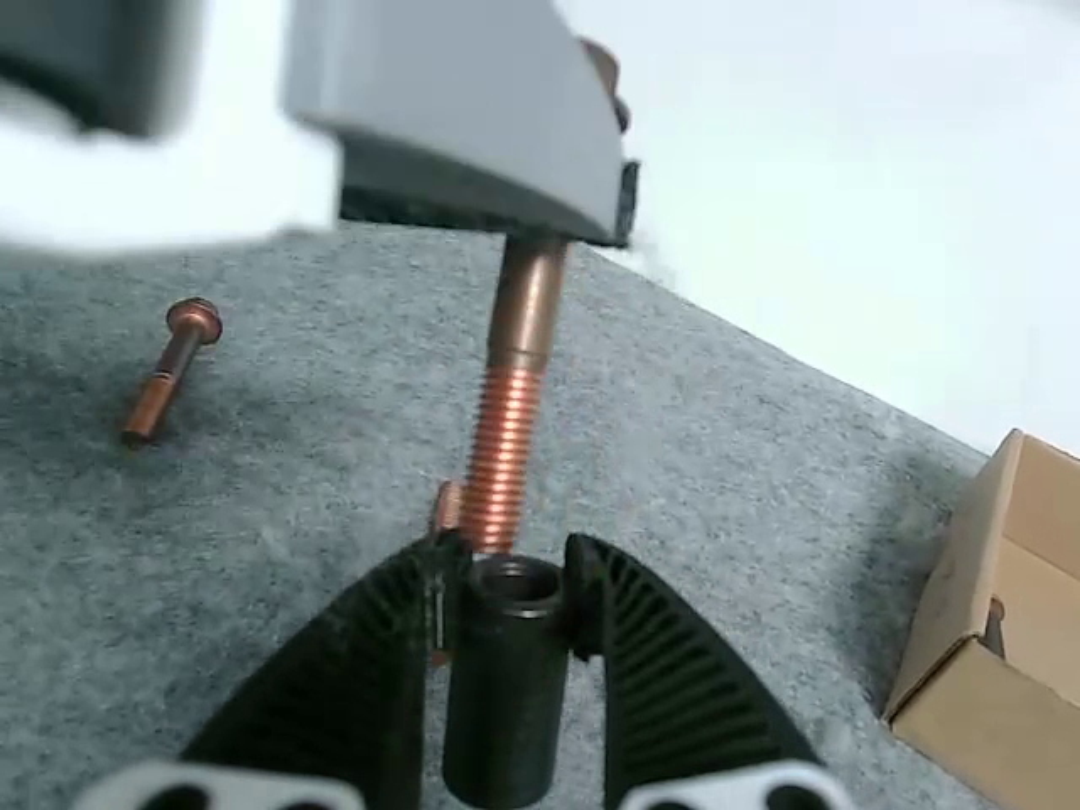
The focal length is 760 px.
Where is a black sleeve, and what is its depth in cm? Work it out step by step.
Position in the image: (505, 675)
Endpoints: (449, 677), (563, 688)
Span in pixels = √((563 − 449)² + (688 − 677)²) = 115 px
Actual span ≈ 1.7 cm
Depth = focal length × actual span ÷ span in pixels = 760 × 1.7 ÷ 115 = 11.2 cm
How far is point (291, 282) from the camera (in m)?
0.361
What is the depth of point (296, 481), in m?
0.264
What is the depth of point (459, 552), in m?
0.108
